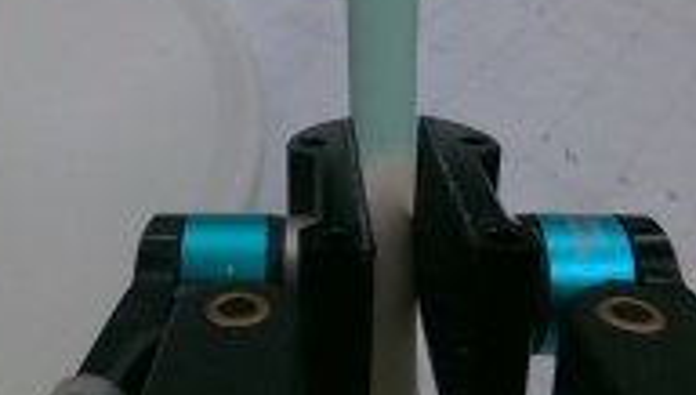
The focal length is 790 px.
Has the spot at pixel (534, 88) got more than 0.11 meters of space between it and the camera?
yes
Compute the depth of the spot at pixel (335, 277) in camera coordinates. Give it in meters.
0.08 meters
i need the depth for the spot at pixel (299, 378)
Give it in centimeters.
6 centimeters
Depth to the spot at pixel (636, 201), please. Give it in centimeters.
23 centimeters
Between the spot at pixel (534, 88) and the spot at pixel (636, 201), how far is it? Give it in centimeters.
5 centimeters
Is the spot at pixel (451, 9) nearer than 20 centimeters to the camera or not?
no
